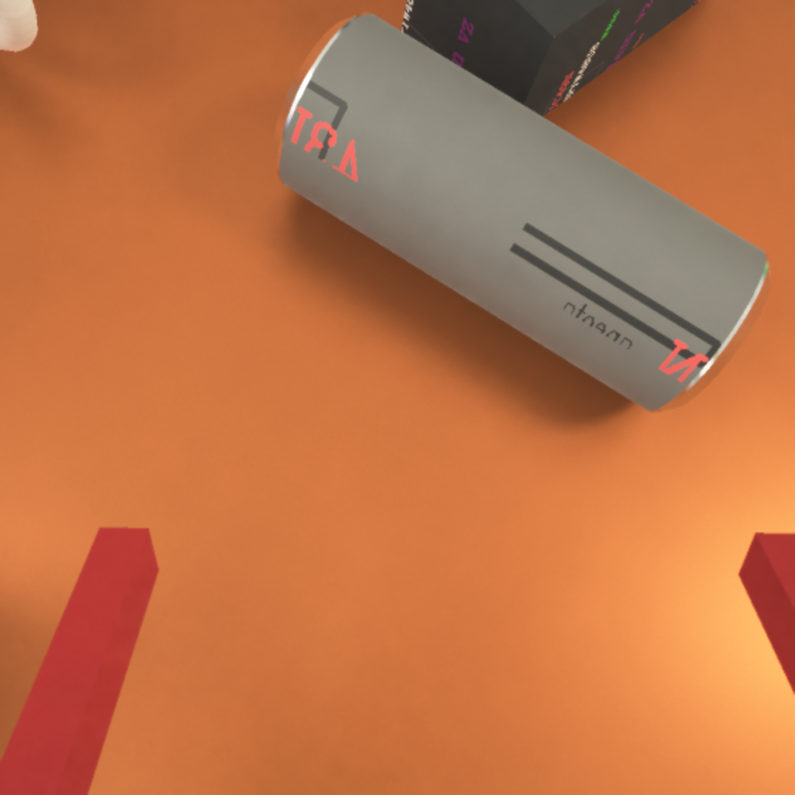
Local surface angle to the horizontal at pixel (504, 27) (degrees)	90
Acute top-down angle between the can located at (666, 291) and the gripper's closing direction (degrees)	31
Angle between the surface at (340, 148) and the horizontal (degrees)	52
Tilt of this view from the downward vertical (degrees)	20
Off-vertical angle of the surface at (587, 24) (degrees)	0
